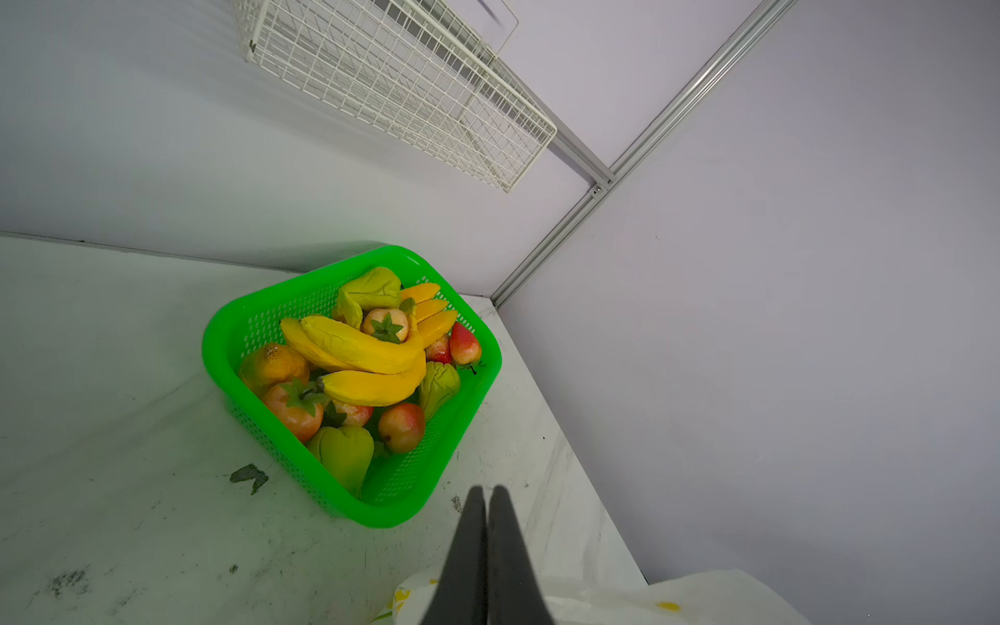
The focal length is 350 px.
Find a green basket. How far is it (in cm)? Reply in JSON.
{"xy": [401, 480], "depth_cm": 39.7}
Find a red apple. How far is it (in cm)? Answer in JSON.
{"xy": [401, 424], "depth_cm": 44.0}
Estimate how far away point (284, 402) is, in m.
0.335
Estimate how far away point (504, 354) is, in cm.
80.0
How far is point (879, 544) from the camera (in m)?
0.522
